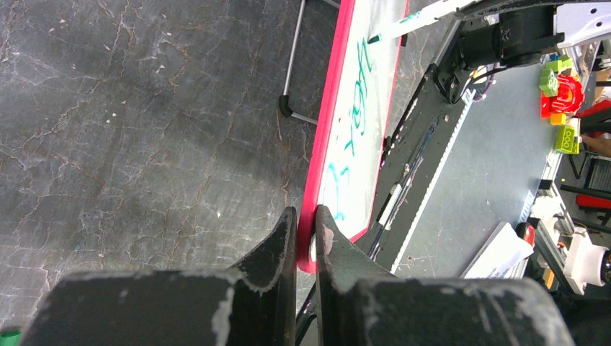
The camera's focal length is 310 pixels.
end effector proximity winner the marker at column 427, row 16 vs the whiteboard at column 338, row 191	whiteboard
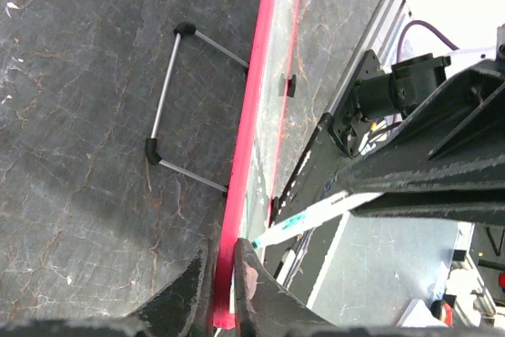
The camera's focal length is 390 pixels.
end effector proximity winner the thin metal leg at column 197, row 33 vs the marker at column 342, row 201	marker
